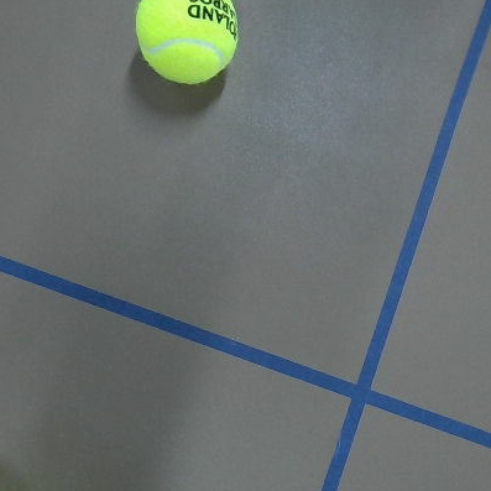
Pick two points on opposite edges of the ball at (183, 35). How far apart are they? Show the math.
Real size ≈ 6.5 cm
Endpoints: (137, 35), (238, 35)
Size in pixels = 238 − 137 = 101 px
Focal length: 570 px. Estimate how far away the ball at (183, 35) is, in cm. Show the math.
Distance from the camera = focal length × real size / size in pixels = 570 × 6.5 / 101 = 36.7 cm
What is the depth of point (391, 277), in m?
0.41
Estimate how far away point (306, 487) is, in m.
0.39
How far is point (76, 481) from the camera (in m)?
0.38
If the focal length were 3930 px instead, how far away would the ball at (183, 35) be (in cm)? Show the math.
Distance from the camera = focal length × real size / size in pixels = 3930 × 6.5 / 101 = 252.9 cm
